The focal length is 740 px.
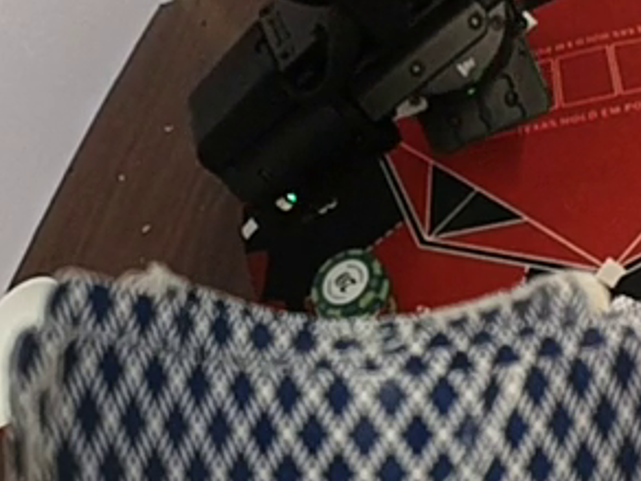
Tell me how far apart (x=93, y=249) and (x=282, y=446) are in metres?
0.574

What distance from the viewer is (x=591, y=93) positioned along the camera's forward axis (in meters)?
0.419

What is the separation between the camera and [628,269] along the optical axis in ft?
1.122

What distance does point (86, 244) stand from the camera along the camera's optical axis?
0.602 m

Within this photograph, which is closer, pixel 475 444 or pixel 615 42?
pixel 475 444

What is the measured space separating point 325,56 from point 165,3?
0.647 metres

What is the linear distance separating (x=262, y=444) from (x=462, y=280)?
13.73 inches

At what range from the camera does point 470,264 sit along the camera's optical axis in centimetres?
39.2

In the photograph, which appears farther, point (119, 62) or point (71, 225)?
point (119, 62)

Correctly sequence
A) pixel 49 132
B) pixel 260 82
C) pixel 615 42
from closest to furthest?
pixel 260 82 < pixel 615 42 < pixel 49 132

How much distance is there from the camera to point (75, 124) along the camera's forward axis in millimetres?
722

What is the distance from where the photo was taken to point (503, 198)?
406 millimetres

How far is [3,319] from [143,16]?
0.432m

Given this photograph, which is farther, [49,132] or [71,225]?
[49,132]

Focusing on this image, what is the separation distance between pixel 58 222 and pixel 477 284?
41.9 centimetres

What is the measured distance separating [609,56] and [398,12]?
0.259 meters

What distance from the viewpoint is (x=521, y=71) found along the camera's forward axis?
0.346 metres

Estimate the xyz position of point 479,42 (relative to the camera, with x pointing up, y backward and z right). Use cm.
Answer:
(7.0, -25.1, 5.6)

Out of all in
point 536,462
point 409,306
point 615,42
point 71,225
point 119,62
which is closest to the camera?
point 536,462

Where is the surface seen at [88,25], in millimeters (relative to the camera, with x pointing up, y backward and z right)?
(230, -740, -247)

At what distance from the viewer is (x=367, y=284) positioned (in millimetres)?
370

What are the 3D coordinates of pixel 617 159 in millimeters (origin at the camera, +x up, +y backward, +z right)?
(46, -382, 163)

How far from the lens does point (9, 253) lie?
0.648 meters
